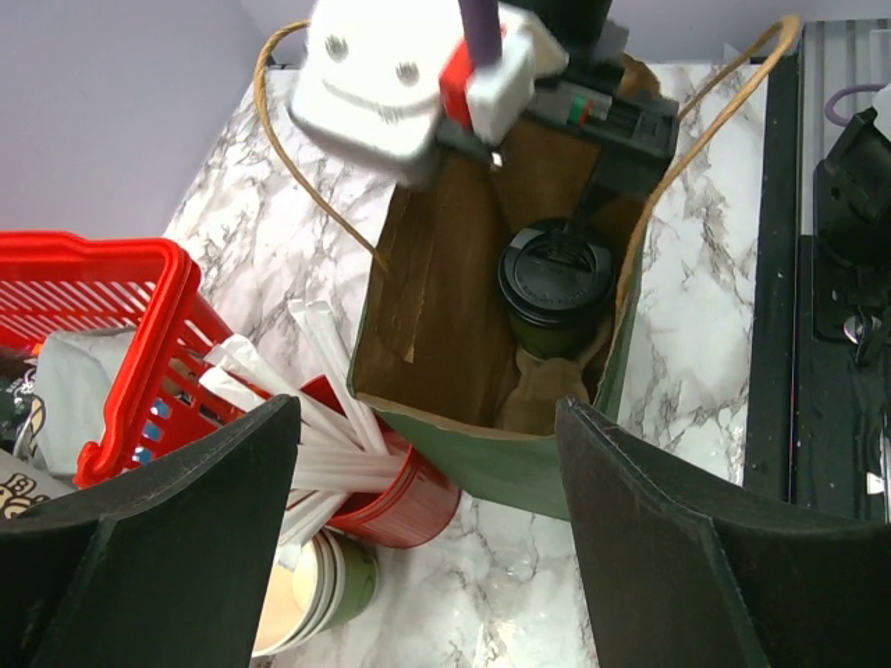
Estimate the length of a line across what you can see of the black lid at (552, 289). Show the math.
Actual size ≈ 7.1 cm
Edge pixels: (545, 324), (565, 234)
Size in pixels = √((565 − 545)² + (324 − 234)²) = 92 px
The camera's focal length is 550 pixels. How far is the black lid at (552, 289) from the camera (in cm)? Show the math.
Distance from the camera = focal length × actual size ÷ size in pixels = 550 × 7.1 ÷ 92 = 42.4 cm
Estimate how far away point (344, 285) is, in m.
0.612
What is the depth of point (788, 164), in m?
0.549
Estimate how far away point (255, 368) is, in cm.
35.1
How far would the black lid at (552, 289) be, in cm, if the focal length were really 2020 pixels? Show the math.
Distance from the camera = focal length × actual size ÷ size in pixels = 2020 × 7.1 ÷ 92 = 155.9 cm
